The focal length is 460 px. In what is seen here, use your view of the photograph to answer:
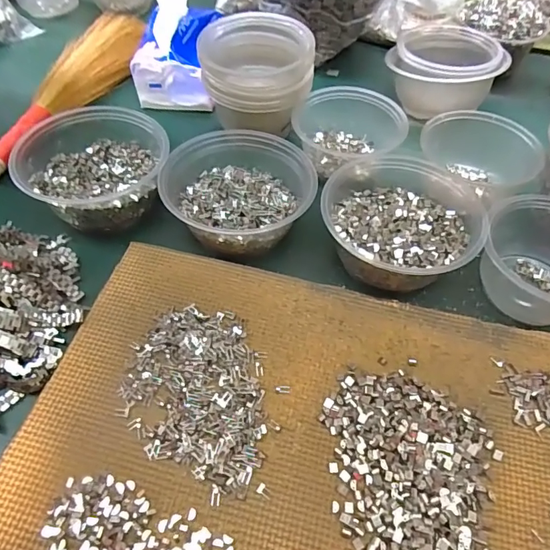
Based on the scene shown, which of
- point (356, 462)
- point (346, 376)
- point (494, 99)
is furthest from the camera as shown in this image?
point (494, 99)

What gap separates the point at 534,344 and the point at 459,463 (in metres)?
0.129

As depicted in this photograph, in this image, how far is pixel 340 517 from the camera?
28.8 cm

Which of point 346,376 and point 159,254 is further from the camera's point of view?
point 159,254

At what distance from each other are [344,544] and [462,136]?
0.409 m

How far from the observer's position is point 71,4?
684 millimetres

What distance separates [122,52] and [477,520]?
0.611 m

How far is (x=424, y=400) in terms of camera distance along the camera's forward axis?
33.1 cm

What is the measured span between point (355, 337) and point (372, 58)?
1.475 feet

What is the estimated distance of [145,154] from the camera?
46.3 cm

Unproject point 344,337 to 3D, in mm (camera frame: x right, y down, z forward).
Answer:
(56, 50, 372)

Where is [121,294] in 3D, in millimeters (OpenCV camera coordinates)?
(-129, 16, 387)

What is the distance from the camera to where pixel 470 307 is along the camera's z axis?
404 millimetres

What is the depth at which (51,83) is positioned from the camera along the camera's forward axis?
1.702 feet

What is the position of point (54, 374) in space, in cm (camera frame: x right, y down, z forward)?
(-16.3, 7.4, 34.2)

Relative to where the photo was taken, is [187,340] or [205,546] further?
[187,340]

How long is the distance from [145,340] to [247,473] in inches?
5.01

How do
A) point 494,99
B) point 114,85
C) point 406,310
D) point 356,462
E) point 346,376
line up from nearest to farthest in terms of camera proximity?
point 356,462
point 346,376
point 406,310
point 114,85
point 494,99

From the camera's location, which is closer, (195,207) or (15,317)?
(15,317)

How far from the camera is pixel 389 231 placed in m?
0.395

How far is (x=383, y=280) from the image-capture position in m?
0.385

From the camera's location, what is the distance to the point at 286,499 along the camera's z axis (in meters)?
0.296

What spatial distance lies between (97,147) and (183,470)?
0.329 m
